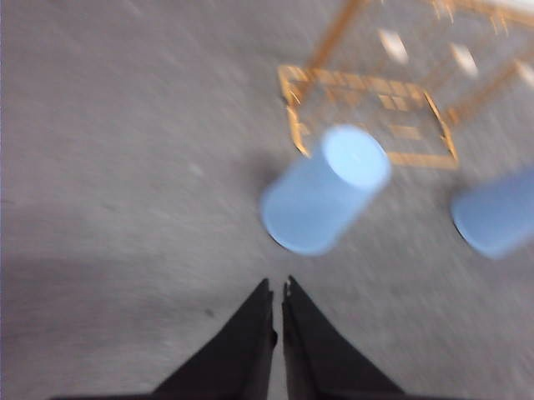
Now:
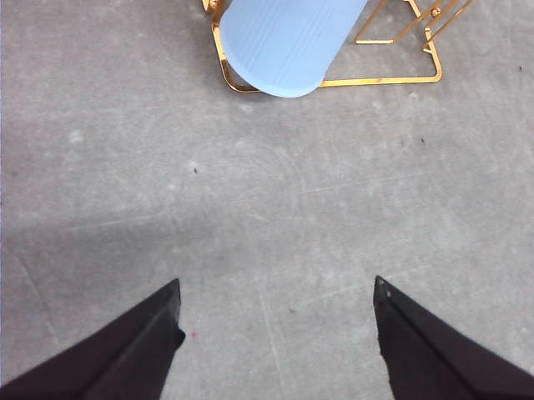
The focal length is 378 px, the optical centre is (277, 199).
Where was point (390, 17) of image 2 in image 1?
[414, 113]
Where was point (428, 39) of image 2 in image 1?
[445, 133]
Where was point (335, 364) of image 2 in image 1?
hidden
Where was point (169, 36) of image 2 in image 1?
[260, 110]
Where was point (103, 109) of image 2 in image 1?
[214, 151]
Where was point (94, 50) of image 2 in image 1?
[211, 114]
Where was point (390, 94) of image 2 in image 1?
[415, 168]
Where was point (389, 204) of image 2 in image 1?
[413, 247]
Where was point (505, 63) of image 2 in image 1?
[508, 157]
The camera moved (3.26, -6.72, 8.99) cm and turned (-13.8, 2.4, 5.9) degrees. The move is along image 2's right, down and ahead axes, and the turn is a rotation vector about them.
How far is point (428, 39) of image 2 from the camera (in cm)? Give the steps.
Same point in image 1: (445, 133)
Lens distortion: small
With the camera's turn undone = (445, 133) rotated by (13.8, -2.4, -5.9) degrees = (426, 17)
Parallax in y = 17 - 39 = -22 px
Pixels from centre = 17 - 199 = -182 px
Depth = (focal length * move down - pixels from centre * move ahead) / parallax = (378 * (-6.72) - (-182) * 8.99) / (-22) = (-2540.16 - (-1636.18)) / (-22) = -903.98 / (-22) = 41.1 cm
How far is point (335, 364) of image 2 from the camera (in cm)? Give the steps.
Same point in image 1: hidden, so can't triangulate
Depth by eye: about 26.9 cm
